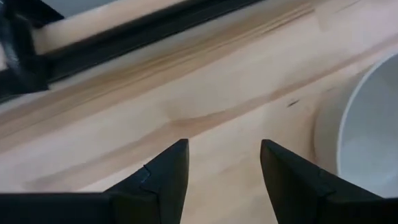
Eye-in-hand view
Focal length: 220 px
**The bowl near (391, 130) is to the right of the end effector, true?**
yes

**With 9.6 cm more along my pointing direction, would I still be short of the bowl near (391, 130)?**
yes

